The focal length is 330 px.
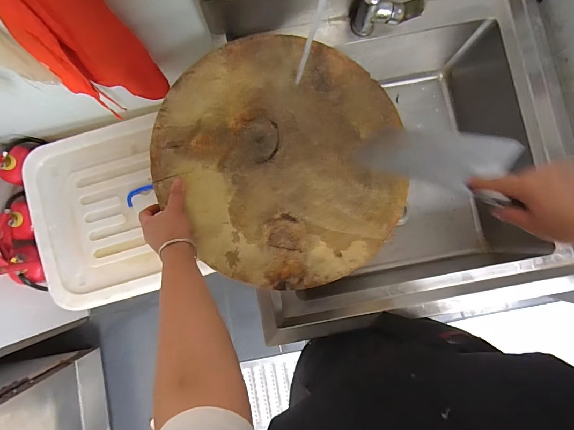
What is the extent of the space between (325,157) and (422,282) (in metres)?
0.33

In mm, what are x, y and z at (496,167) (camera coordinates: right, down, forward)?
(275, -62, 429)

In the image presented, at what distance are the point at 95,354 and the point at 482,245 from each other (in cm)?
143.1

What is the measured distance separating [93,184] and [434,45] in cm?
106.7

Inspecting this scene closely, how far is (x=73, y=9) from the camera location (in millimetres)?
551

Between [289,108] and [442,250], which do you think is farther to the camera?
[442,250]

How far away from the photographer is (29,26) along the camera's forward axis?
561 mm

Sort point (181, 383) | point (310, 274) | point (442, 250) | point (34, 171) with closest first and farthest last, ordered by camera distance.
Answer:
point (181, 383), point (310, 274), point (442, 250), point (34, 171)

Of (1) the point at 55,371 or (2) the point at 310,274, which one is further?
(1) the point at 55,371

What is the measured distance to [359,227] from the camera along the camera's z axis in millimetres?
605

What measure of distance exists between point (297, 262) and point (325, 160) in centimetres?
20.0

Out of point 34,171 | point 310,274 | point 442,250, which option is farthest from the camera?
point 34,171

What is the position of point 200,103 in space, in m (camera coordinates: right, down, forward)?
(-0.153, -0.198, 0.577)

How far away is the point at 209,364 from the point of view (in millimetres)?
369

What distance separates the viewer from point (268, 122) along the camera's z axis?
0.60 m

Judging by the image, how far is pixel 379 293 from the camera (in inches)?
26.36

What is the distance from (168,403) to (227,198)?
329 mm

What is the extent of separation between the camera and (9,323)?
1067mm

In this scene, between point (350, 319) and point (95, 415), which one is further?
point (95, 415)

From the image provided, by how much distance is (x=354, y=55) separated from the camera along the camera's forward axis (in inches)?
30.70

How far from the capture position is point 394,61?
89.6 centimetres

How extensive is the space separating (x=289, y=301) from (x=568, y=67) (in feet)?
2.45

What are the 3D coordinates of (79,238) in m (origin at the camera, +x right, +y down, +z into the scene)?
(-0.653, 0.075, 1.026)
